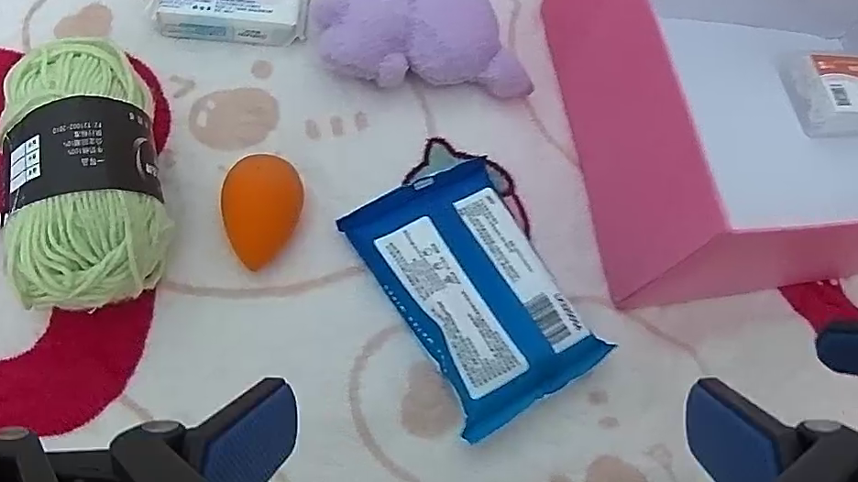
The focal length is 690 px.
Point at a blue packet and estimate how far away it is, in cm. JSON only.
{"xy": [474, 278], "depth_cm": 32.7}
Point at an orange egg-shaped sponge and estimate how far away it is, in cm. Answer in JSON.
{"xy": [260, 211], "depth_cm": 30.3}
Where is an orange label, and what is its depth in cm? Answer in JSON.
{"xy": [841, 94], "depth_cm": 43.8}
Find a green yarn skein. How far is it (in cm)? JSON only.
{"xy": [84, 188], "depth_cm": 24.1}
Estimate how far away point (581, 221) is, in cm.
37.9
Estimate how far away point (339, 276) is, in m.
0.329
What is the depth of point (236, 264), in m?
0.315
